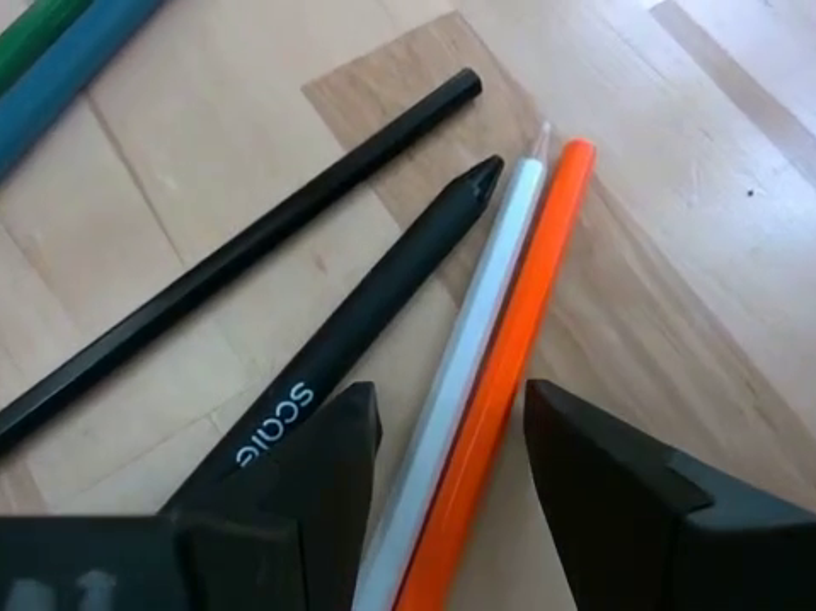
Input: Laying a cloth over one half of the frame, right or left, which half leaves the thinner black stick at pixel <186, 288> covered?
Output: left
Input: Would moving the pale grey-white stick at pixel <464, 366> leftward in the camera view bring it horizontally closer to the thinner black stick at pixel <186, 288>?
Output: yes
